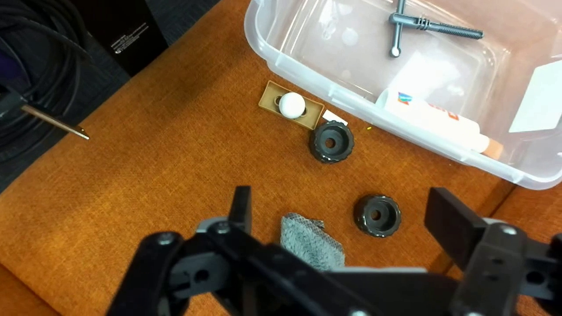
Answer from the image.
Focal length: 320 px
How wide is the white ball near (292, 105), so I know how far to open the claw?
3.7 cm

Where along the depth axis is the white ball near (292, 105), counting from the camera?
43.3 cm

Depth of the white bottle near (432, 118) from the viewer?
42.4 cm

